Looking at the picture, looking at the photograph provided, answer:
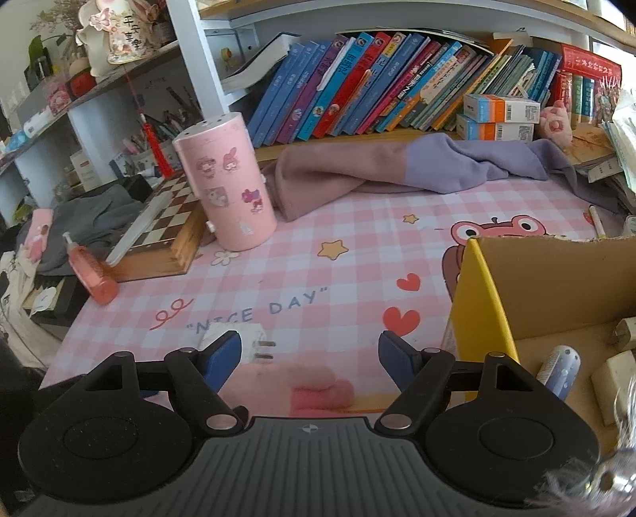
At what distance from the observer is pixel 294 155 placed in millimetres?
432

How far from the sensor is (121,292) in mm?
372

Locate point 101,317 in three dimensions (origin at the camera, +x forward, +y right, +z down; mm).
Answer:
(340, -290, 75)

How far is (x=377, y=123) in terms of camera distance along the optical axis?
485 mm

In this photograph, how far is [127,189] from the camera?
1.690 feet

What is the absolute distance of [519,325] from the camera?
19.1cm

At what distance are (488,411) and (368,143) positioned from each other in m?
0.416

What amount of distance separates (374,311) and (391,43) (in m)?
0.437

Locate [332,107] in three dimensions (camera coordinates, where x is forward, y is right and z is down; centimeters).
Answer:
(47.4, 4.3, -27.9)

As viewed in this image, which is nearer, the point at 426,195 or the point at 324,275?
the point at 324,275

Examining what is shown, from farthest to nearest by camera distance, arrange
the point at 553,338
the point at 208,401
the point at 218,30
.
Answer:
the point at 218,30, the point at 553,338, the point at 208,401

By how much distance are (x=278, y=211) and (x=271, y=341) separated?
0.746 ft

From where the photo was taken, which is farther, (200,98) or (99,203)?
(99,203)

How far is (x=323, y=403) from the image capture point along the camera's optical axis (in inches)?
7.96

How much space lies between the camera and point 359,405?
20.6 cm

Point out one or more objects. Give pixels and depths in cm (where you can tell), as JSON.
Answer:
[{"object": "wooden chessboard box", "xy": [163, 235], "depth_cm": 36.6}, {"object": "yellow cardboard box", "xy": [481, 302], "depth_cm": 13.0}, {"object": "glove", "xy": [294, 386], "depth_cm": 21.5}, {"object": "pen", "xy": [596, 223]}, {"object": "adapter", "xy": [243, 338]}, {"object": "pink cylindrical holder", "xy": [225, 187], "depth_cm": 31.9}]

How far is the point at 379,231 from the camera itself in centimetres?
35.2

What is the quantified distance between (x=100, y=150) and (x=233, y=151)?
570mm
